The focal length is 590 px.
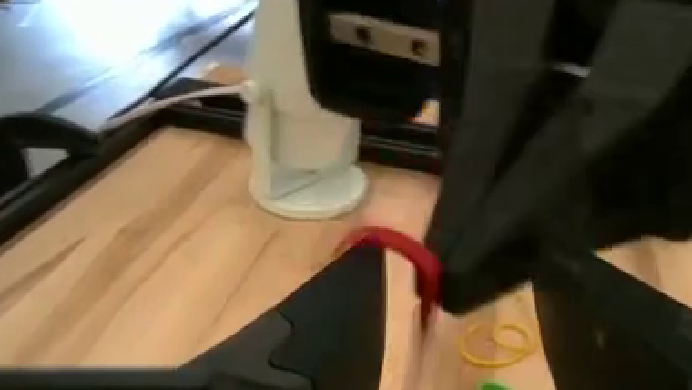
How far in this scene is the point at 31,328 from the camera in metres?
0.390

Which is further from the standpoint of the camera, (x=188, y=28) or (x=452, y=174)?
(x=188, y=28)

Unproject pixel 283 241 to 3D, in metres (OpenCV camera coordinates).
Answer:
(-0.048, 0.036, 0.480)

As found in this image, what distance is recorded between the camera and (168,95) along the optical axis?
0.651 meters

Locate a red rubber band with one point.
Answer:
(430,268)

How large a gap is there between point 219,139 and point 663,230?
20.79 inches

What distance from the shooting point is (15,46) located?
10.292 ft

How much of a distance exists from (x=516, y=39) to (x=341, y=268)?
0.074 metres

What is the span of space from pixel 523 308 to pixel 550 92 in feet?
1.048

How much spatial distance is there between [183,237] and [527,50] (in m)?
0.389

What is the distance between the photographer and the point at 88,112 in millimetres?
2580

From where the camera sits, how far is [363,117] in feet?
0.661

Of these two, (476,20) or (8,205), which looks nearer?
(476,20)

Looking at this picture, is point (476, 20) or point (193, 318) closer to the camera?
point (476, 20)

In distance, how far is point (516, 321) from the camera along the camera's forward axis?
413 mm

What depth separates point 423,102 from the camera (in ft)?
0.642

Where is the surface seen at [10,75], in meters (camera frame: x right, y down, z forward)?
(-1.523, -0.549, 2.827)

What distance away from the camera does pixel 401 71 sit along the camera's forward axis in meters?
0.196
